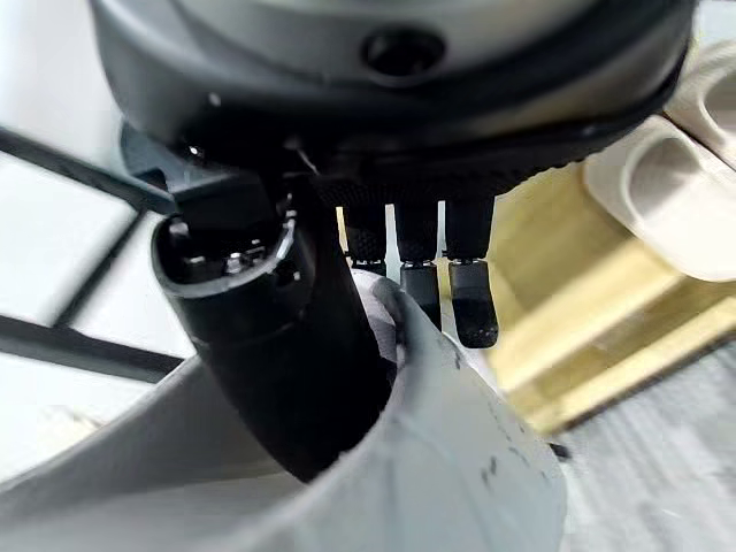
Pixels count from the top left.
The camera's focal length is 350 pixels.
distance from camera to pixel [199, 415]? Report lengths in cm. 10.2
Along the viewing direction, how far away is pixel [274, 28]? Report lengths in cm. 4.2
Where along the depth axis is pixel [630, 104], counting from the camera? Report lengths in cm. 5.0
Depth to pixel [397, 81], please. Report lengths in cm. 4.5
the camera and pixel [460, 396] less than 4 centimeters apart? No.
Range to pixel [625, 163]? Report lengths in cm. 37.8
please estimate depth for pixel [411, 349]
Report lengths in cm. 7.8
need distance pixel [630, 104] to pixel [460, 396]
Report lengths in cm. 6.0
